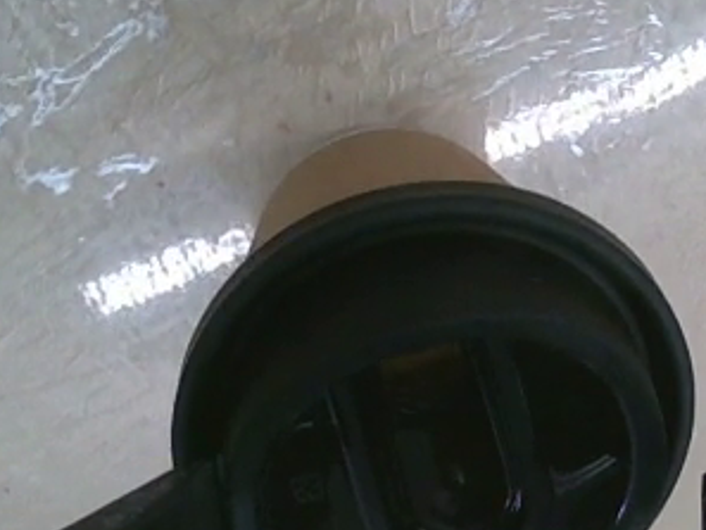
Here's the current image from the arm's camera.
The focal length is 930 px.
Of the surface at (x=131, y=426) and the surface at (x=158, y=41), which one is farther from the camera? surface at (x=131, y=426)
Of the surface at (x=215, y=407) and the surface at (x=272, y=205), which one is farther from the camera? surface at (x=272, y=205)
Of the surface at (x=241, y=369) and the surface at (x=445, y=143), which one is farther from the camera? surface at (x=445, y=143)
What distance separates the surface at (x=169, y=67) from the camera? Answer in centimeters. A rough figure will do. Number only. 22
